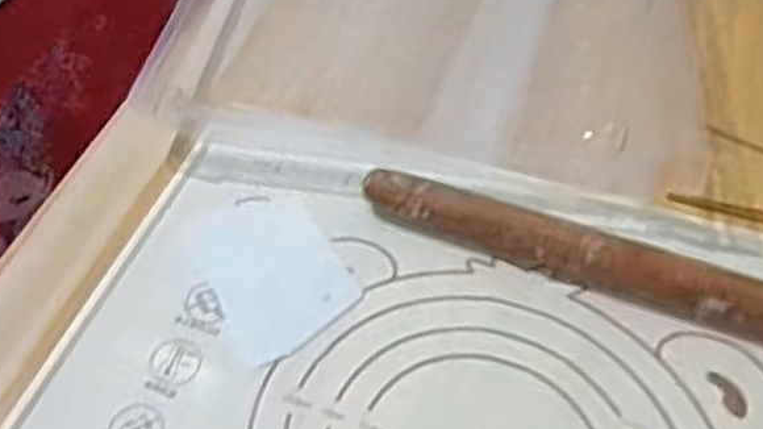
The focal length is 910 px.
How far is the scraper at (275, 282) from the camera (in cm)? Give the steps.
Opposite edges: (212, 210), (305, 343)
Real size: about 9.9 cm
Size in the image = sqrt((305 - 212)^2 + (343 - 210)^2) = 162 px
Depth = focal length * real size / size in the image = 910 * 9.9 / 162 = 55.6 cm
